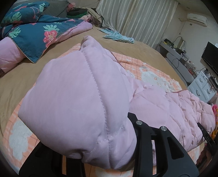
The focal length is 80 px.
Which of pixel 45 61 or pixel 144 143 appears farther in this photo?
pixel 45 61

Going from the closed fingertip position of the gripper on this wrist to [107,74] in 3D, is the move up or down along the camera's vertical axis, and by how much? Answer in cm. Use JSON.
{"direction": "up", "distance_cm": 4.4}

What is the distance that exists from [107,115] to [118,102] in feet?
0.043

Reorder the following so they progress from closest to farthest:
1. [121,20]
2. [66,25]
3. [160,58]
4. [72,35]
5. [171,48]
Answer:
[66,25] → [72,35] → [160,58] → [171,48] → [121,20]

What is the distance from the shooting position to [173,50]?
62.77 inches

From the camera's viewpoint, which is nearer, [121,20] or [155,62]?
[155,62]

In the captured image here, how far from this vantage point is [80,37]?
0.699m

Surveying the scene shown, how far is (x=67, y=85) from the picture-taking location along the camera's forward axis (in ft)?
0.184

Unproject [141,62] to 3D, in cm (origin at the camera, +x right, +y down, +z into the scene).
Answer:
(24.2, -18.2, 57.9)

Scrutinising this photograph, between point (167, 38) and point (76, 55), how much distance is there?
10.647 ft

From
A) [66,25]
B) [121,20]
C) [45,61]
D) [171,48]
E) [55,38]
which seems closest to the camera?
[45,61]

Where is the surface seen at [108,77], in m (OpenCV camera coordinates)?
(0.000, -0.008, 0.065)

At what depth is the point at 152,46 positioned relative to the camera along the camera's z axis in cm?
231.0

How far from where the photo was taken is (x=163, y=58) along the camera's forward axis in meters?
1.095

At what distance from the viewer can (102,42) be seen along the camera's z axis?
70.5 centimetres

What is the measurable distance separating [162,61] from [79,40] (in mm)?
1078

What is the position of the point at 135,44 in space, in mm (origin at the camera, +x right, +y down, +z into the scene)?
(379, -592, 1039)

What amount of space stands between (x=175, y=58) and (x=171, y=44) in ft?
3.195

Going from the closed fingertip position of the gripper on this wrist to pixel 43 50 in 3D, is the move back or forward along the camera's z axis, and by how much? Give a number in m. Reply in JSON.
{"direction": "forward", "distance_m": 0.218}

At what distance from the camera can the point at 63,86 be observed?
5.5 centimetres

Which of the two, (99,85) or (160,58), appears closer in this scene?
(99,85)

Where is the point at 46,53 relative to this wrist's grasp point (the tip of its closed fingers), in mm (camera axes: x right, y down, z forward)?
(-400, -250, 265)

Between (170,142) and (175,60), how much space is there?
2.223 meters

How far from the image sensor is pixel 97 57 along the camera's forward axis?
7.2 centimetres

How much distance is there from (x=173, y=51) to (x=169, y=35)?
3.099ft

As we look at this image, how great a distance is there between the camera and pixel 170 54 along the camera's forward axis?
1.654 metres

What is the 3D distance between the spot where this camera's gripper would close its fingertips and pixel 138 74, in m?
0.410
